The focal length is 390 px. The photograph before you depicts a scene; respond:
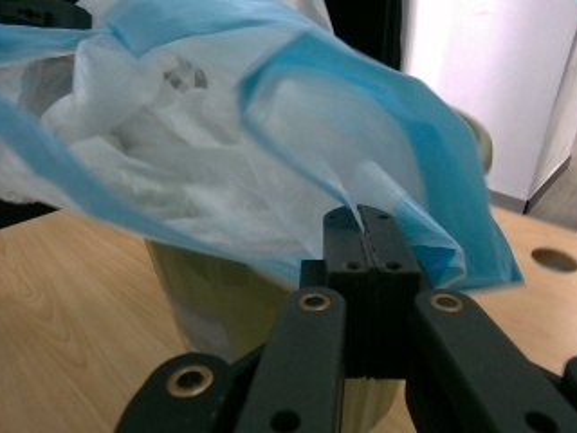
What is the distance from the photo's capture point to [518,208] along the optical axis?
5.626 feet

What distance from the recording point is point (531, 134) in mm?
1582

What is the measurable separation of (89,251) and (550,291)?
1.671 feet

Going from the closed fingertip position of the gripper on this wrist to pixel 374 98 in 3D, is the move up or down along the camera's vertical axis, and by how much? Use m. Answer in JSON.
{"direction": "up", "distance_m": 0.047}

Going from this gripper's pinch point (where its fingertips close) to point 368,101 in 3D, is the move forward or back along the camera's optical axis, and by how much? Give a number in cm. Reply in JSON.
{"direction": "forward", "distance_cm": 2.3}

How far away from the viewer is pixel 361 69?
13.3 centimetres

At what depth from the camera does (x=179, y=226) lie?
13.6 cm

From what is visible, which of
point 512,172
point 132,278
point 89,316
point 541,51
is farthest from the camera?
point 512,172

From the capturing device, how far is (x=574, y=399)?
1.98 inches

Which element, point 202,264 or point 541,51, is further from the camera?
point 541,51

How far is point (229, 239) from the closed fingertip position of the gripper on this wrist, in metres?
0.043

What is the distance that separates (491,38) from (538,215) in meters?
0.805

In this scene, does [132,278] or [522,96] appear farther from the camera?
[522,96]

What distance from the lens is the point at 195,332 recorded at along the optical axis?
21.6 centimetres

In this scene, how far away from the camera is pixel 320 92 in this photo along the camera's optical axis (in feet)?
0.441

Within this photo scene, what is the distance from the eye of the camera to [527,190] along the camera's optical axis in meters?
1.679

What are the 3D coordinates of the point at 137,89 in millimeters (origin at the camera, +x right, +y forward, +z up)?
(-56, 151, 47)

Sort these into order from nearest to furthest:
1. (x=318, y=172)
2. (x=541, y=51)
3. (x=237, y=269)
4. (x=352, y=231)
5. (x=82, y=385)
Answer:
1. (x=352, y=231)
2. (x=318, y=172)
3. (x=237, y=269)
4. (x=82, y=385)
5. (x=541, y=51)

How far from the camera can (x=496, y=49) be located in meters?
1.545

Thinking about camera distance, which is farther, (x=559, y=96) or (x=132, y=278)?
(x=559, y=96)

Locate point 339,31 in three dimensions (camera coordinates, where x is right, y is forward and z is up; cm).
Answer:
(19.9, 149.0, 71.0)

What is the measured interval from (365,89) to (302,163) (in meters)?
0.035

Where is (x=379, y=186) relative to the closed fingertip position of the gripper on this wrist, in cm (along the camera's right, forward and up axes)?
(1.0, 1.0, 1.6)

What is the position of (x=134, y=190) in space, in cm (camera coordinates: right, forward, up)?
(-5.3, 14.0, 0.9)

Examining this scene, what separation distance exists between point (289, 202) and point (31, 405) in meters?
0.291

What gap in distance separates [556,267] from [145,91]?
45.0 cm

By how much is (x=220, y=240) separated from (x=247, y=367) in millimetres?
72
